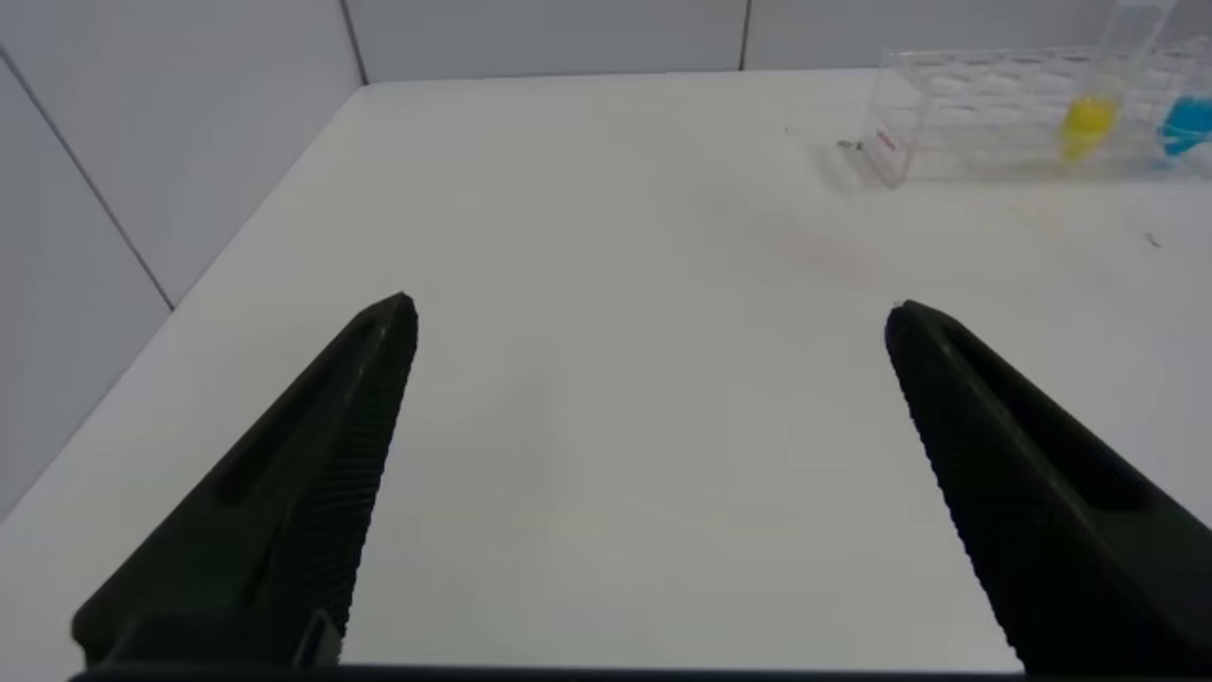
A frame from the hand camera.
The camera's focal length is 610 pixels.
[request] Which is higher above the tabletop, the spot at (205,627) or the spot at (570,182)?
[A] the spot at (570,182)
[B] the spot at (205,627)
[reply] B
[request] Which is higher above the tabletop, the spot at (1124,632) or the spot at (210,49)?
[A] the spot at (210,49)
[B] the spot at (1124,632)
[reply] B
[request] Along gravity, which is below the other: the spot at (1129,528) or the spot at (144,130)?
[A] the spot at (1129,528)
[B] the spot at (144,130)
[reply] B
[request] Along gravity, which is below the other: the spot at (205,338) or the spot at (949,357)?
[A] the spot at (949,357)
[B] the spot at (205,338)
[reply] B
